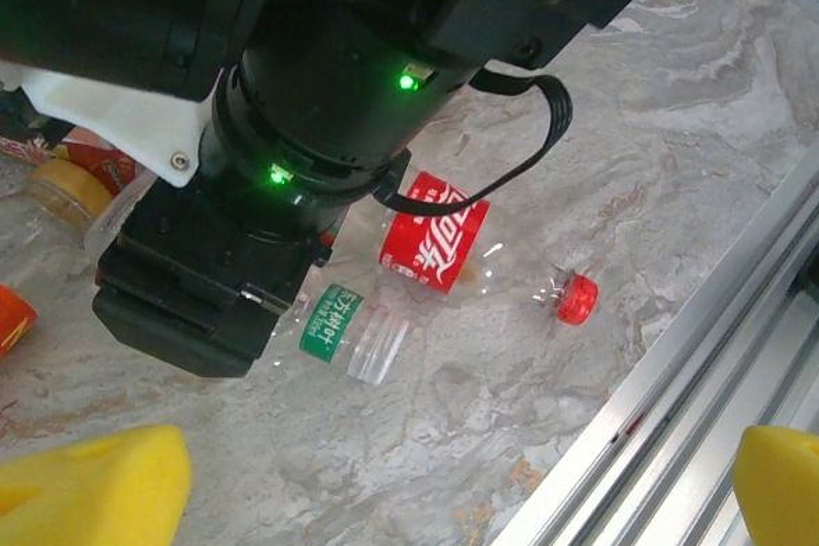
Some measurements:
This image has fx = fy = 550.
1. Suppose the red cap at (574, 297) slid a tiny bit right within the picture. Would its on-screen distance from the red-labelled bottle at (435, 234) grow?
yes
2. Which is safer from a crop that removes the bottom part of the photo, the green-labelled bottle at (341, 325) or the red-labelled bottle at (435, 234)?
the red-labelled bottle
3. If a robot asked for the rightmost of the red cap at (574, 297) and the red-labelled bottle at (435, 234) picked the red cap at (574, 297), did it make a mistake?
no
